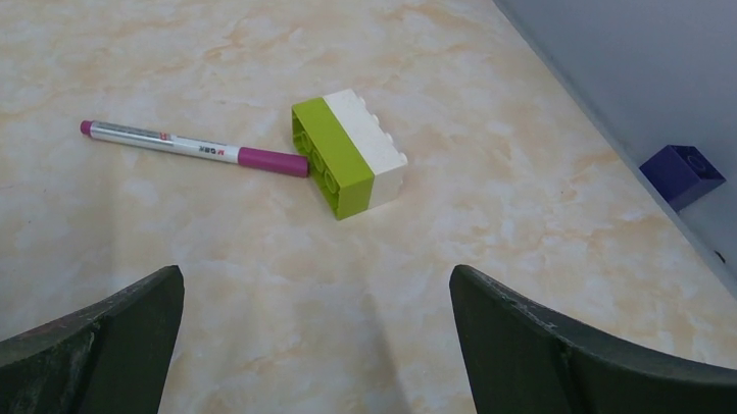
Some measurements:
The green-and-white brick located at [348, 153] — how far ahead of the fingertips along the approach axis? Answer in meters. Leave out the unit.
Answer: 0.095
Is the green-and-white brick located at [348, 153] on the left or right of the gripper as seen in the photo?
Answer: right
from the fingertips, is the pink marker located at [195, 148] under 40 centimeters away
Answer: yep
